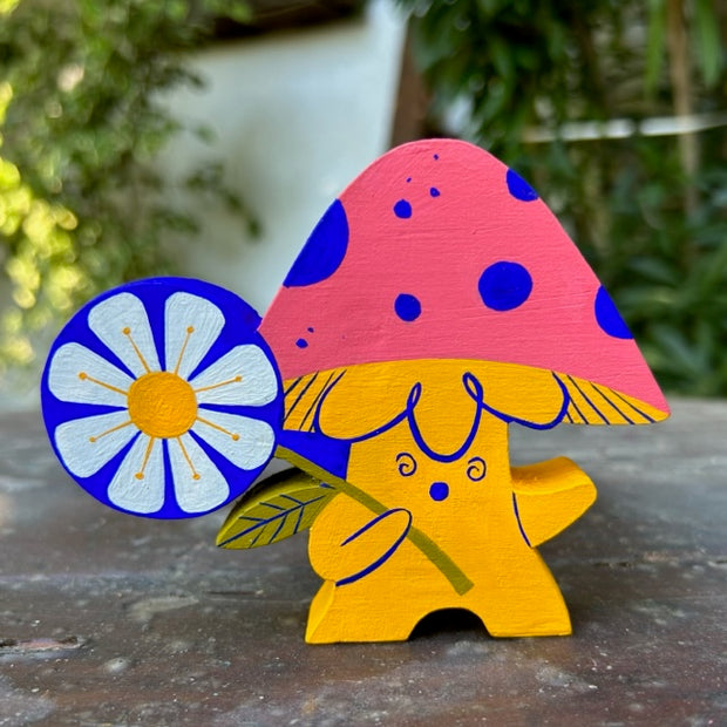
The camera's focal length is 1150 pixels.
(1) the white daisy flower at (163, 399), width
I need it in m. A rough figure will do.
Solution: 0.06 metres, roughly.
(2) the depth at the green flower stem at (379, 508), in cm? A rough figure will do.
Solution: 29 centimetres.
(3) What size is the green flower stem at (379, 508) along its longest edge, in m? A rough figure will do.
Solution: About 0.06 metres.
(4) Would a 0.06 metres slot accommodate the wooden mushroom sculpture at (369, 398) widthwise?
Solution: no
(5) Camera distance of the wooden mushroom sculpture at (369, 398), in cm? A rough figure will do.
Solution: About 29 centimetres.
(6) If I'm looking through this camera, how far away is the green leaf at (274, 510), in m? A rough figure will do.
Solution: About 0.28 metres.
